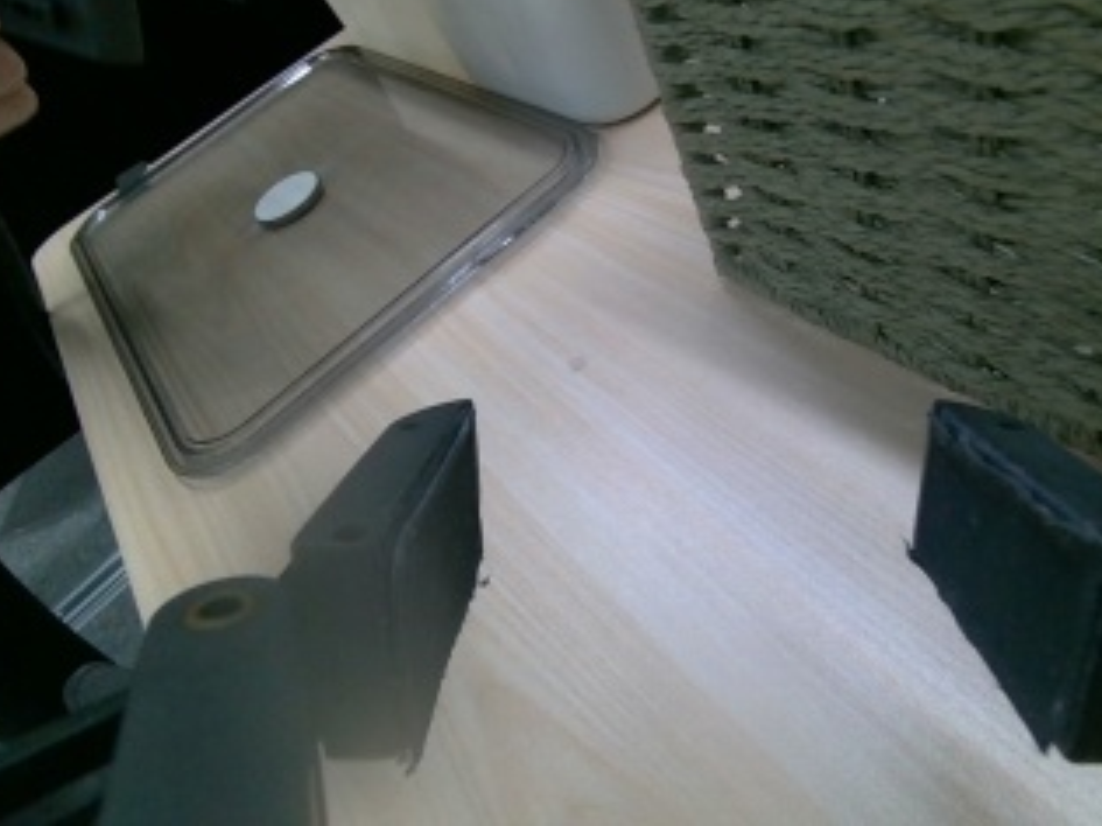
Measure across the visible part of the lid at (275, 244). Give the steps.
Physical size ≈ 20.6 cm
Edge pixels: (123, 366), (474, 87)
Size in pixels = √((474 − 123)² + (366 − 87)²) = 448 px
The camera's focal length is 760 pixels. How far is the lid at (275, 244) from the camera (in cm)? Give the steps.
Depth = focal length × physical size ÷ size in pixels = 760 × 20.6 ÷ 448 = 34.9 cm
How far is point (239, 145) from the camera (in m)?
0.453
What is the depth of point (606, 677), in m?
0.172
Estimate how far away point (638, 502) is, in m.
0.198
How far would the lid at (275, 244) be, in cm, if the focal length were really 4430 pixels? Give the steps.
Depth = focal length × physical size ÷ size in pixels = 4430 × 20.6 ÷ 448 = 203.7 cm
